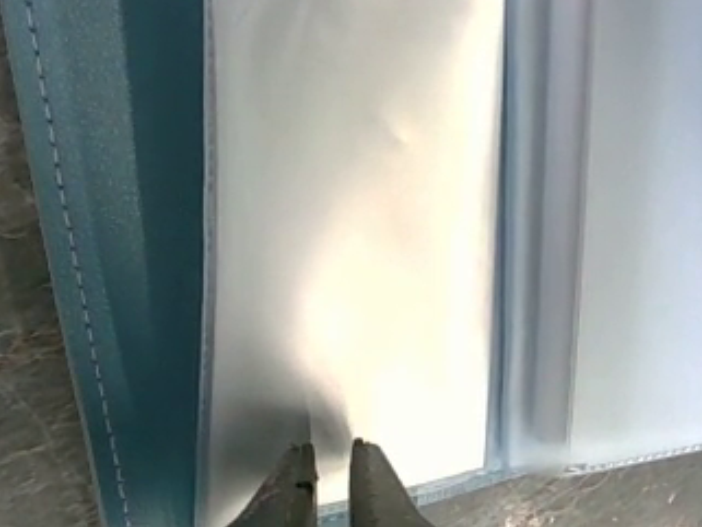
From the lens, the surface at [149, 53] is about 12.5 centimeters away.
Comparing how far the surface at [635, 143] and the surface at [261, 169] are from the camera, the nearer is the surface at [261, 169].
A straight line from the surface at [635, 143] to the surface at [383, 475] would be 7.1 centimeters long.
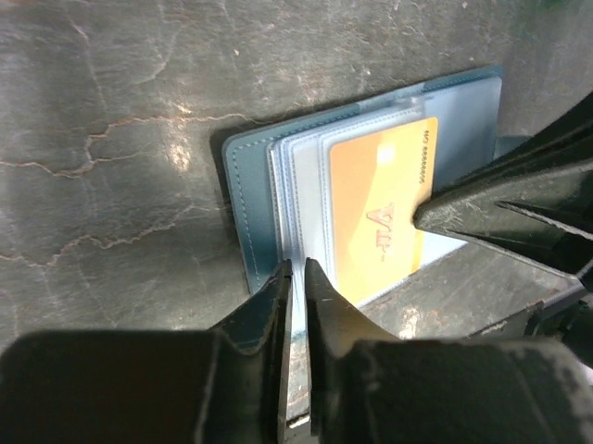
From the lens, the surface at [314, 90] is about 13.6 centimeters away.
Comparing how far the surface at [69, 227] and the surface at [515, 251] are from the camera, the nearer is the surface at [69, 227].
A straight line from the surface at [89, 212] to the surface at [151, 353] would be 9.2 centimeters long.
